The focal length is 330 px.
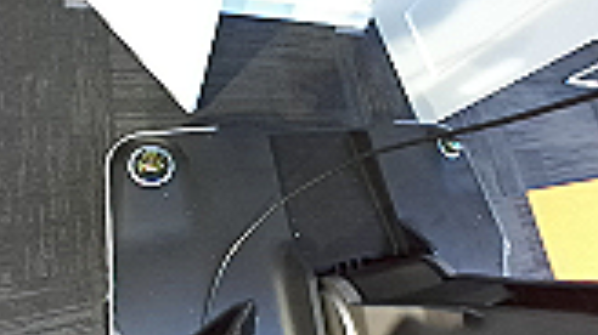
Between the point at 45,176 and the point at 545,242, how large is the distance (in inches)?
55.18

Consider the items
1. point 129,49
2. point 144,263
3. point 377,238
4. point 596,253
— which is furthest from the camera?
point 596,253

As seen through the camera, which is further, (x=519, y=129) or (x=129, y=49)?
(x=519, y=129)

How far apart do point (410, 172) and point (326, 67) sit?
0.49 metres

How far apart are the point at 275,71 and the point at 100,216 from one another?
21.48 inches

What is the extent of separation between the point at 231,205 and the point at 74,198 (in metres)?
0.38

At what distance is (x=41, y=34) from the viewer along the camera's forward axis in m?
0.67

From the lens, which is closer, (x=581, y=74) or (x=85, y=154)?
(x=85, y=154)

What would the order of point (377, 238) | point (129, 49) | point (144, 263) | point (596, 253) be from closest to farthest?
point (144, 263) < point (377, 238) < point (129, 49) < point (596, 253)

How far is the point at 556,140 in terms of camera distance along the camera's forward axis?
129.4 cm

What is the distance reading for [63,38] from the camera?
2.257 ft

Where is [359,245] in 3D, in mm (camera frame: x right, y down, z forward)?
(96, 126, 522)

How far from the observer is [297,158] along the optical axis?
0.57 m

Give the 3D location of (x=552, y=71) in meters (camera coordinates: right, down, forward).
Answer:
(1.091, -0.416, 1.427)

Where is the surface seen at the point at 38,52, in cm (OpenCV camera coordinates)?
(-52.9, -23.3, 66.0)

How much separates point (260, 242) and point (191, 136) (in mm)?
181

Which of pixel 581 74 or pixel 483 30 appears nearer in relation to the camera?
pixel 483 30

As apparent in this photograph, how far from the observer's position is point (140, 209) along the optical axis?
0.40m

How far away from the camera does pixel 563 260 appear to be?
3.561 feet

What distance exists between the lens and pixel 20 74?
63.4 cm

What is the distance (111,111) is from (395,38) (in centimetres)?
76.8

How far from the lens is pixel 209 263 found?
40.6 cm

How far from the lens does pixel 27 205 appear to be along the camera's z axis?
1.912ft
